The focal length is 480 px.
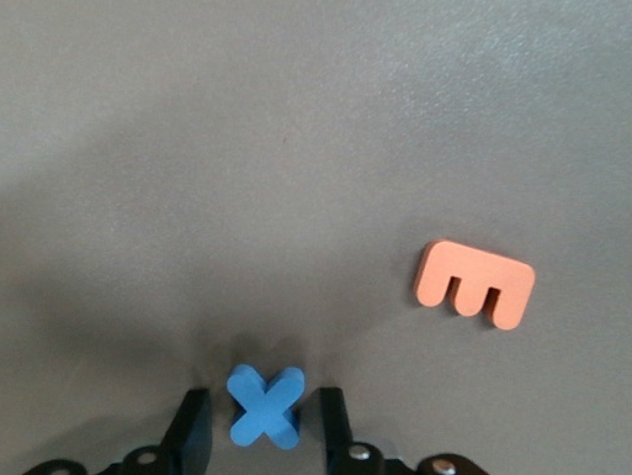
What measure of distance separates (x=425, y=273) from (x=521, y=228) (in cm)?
3.3

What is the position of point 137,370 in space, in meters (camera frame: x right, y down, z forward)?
(-0.061, 0.045, 0.158)

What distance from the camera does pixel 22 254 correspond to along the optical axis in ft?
0.51

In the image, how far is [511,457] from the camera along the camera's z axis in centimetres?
15.6

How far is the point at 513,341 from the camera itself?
152mm

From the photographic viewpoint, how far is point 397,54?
0.470ft

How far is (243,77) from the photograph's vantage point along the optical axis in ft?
0.48

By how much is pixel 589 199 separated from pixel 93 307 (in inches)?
6.34

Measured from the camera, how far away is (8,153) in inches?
5.97

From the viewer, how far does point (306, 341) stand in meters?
0.15

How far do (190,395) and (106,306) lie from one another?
0.04 m

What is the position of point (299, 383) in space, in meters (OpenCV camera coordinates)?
(-0.005, 0.046, 0.149)

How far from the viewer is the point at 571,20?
140mm

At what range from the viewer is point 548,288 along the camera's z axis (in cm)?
14.9

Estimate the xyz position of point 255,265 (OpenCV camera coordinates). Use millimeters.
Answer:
(-19, 9, 152)

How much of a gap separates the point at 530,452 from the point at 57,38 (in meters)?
0.20

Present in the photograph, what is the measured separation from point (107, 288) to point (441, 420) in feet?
0.39

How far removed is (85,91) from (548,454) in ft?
0.62

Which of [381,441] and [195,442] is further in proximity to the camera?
[381,441]
